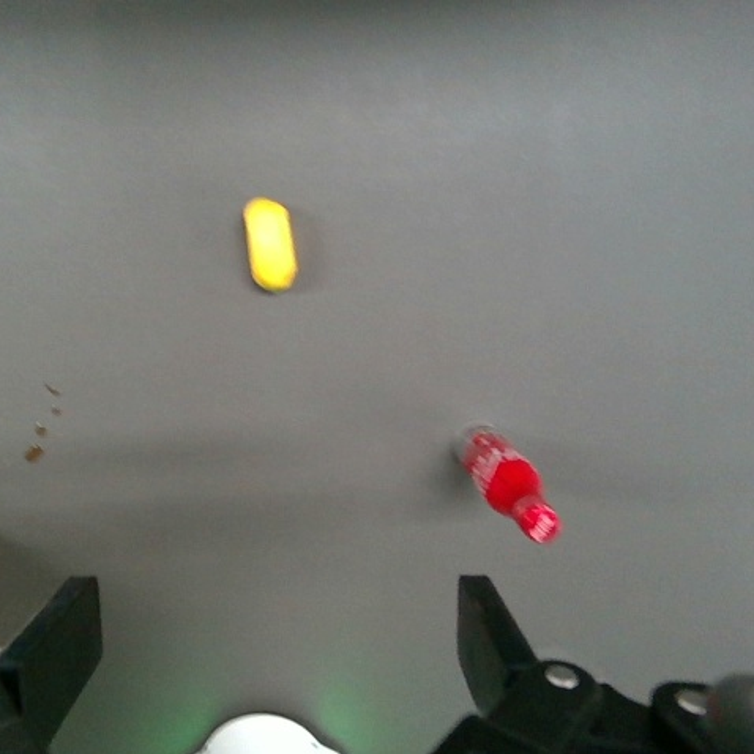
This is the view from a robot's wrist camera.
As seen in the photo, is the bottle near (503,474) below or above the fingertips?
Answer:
In the photo, the bottle near (503,474) is above the fingertips.
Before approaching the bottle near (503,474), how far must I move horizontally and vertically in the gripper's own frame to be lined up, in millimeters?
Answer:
The gripper should go 169 millimeters to the right and 70 millimeters down.
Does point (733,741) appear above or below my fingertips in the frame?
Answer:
Point (733,741) appears below the fingertips in the frame.
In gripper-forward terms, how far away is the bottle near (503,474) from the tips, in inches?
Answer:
The bottle near (503,474): 13.6 inches.
